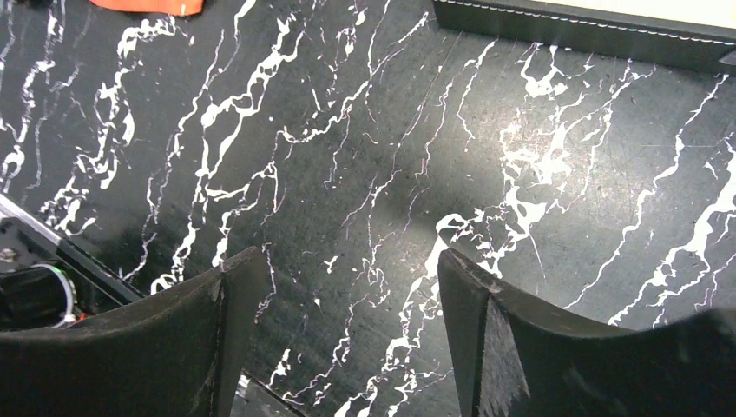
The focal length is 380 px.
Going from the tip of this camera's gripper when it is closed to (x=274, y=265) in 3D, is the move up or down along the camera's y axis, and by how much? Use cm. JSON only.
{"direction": "down", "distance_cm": 2.7}

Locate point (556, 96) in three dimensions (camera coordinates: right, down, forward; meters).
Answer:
(0.122, -0.075, 0.243)

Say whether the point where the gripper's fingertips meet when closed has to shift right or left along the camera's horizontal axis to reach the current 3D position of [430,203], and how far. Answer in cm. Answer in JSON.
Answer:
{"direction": "right", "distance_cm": 5.3}

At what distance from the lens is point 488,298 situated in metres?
0.092

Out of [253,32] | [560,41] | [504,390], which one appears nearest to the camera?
[504,390]

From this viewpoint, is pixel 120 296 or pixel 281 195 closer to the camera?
pixel 281 195

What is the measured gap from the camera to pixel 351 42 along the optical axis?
0.276 meters

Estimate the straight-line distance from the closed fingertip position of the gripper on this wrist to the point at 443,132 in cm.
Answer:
15.0

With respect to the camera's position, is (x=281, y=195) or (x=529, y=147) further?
(x=281, y=195)

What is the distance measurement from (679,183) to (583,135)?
6.3 cm

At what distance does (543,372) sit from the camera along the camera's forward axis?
0.205 feet

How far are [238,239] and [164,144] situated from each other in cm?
10.9

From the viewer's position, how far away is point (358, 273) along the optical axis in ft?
0.966

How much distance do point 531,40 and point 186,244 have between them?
1.043ft

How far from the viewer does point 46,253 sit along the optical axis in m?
0.384

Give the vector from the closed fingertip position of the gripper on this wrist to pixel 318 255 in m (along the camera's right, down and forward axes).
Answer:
(-0.033, 0.017, 0.153)

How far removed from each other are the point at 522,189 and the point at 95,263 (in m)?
0.399

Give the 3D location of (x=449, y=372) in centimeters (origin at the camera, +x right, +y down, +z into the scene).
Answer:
(6.1, 12.1, 28.3)

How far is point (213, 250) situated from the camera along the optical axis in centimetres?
32.9

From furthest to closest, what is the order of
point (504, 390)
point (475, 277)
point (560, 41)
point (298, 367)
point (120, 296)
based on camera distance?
point (120, 296)
point (298, 367)
point (560, 41)
point (475, 277)
point (504, 390)

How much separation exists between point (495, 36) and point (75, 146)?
38.7cm

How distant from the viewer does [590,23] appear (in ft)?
0.643

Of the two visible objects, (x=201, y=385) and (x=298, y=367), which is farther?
(x=298, y=367)

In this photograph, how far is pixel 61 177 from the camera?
0.370 meters

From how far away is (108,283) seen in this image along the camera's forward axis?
36.6cm

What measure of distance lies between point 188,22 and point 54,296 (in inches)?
11.07

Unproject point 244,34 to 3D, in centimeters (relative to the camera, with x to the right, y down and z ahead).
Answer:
(-9.9, -14.2, 29.9)
